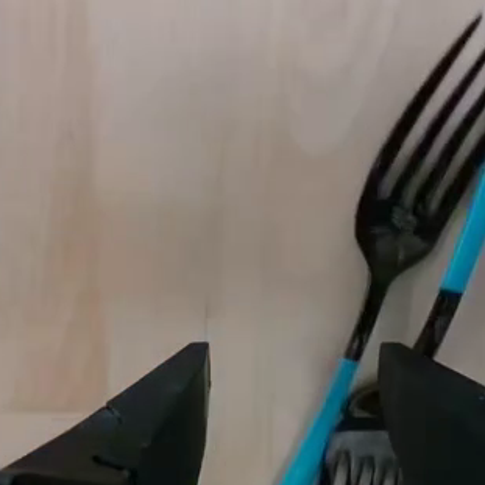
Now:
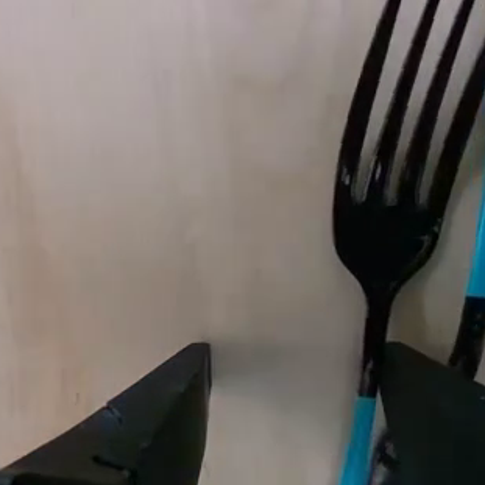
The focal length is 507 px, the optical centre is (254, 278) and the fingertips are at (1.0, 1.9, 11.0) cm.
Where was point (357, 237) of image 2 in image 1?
[374, 230]
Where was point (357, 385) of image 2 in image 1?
[344, 350]
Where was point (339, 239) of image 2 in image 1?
[358, 225]
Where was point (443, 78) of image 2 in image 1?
[472, 119]
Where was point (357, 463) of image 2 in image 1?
[327, 420]
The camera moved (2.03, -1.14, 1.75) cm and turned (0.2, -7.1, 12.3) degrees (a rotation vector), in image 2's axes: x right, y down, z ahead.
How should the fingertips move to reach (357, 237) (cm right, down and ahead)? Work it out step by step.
Match in image 1: (374, 230)
Lens distortion: small
Corrected for the turn = (374, 230) rotated by (-0.2, 7.1, -12.3) degrees = (429, 198)
Parallax in x = 429 - 357 = 72 px
Pixels from centre = 429 - 254 = 175 px
Depth = (focal length × move right - pixels from centre × move ahead) / parallax = (507 × 2.03 - 175 × 1.75) / 72 = (1029.21 - 306.25) / 72 = 722.96 / 72 = 10.0 cm
Right of the camera = (x - centre x) × depth / focal length = (357 - 254) × 10.0 / 507 = 2.0 cm
Down from the camera = (y - centre y) × depth / focal length = (237 - 278) × 10.0 / 507 = -0.8 cm
From the fingertips = (right, down, depth) - fingertips = (2.0, -0.8, 10.0) - (1.0, 1.9, 11.0) = (1.0, -2.7, -1.0) cm
If I closed now, would that point be between the fingertips? no
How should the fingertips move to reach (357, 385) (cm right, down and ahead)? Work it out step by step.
Match in image 1: (344, 350)
Lens distortion: small
Corrected for the turn = (344, 350) rotated by (-0.2, 7.1, -12.3) degrees = (424, 326)
Parallax in x = 424 - 357 = 67 px
Pixels from centre = 424 - 254 = 170 px
Depth = (focal length × move right - pixels from centre × move ahead) / parallax = (507 × 2.03 - 170 × 1.75) / 67 = (1029.21 - 297.5) / 67 = 731.71 / 67 = 10.9 cm
Right of the camera = (x - centre x) × depth / focal length = (357 - 254) × 10.9 / 507 = 2.2 cm
Down from the camera = (y - centre y) × depth / focal length = (385 - 278) × 10.9 / 507 = 2.3 cm
From the fingertips = (right, down, depth) - fingertips = (2.2, 2.3, 10.9) - (1.0, 1.9, 11.0) = (1.2, 0.4, -0.1) cm
If I closed now, would that point be between the fingertips? yes
